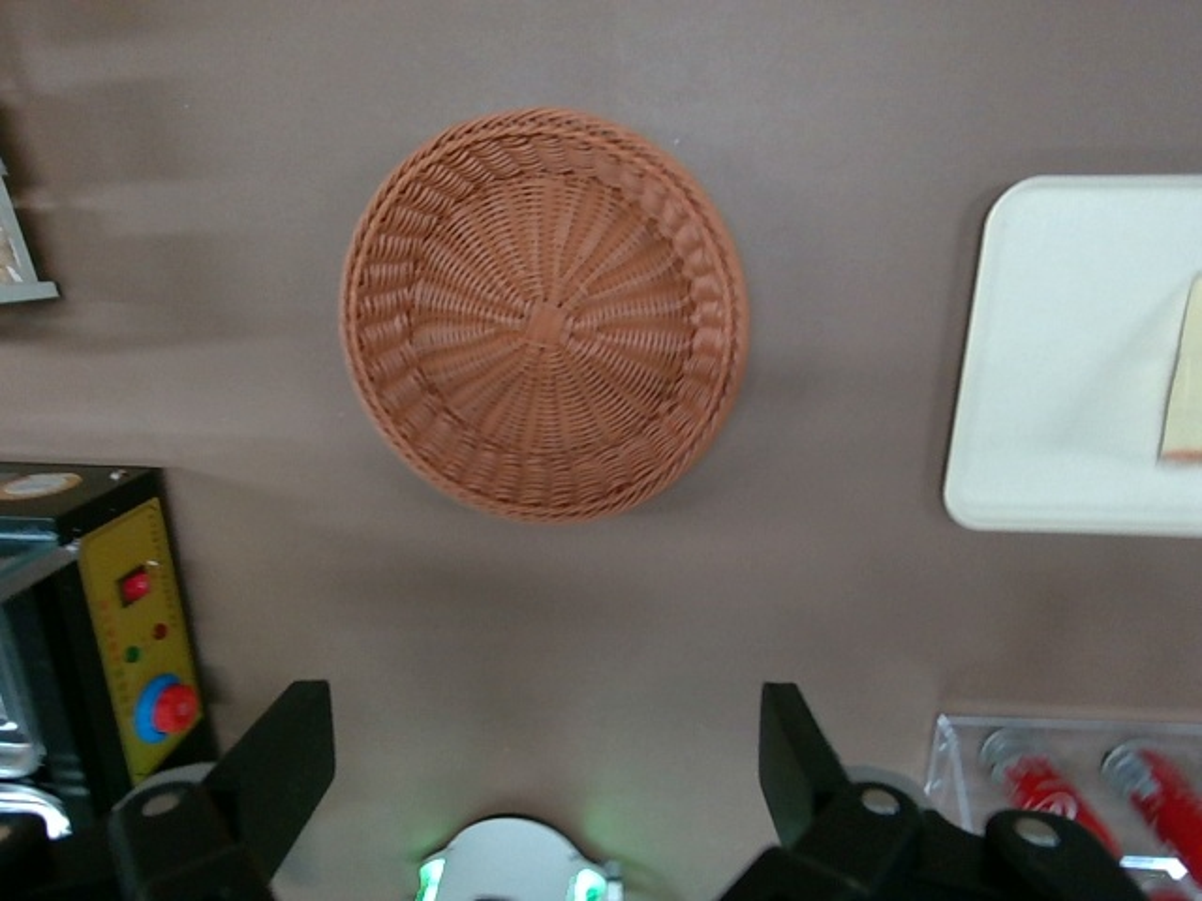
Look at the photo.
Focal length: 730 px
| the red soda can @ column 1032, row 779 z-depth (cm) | 59.4 |
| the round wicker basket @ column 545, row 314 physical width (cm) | 28.9 |
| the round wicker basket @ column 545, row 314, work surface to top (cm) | 6.0 |
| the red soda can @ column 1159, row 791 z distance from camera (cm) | 60.2 |
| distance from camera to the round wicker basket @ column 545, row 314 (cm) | 55.7 |
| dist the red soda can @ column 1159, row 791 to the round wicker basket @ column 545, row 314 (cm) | 63.7 |
